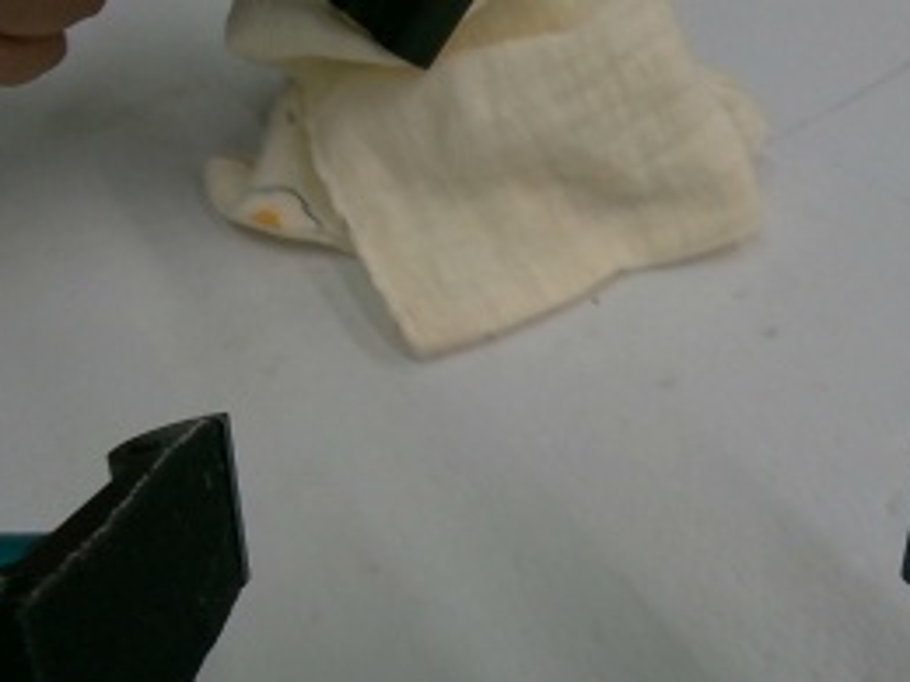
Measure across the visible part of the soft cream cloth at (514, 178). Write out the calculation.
Actual span ≈ 15.7 cm
Edges: (208, 178), (754, 178)
Apparent span = 754 - 208 = 546 px
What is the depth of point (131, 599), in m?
0.073
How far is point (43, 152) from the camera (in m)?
0.244
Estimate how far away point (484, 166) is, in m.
0.198
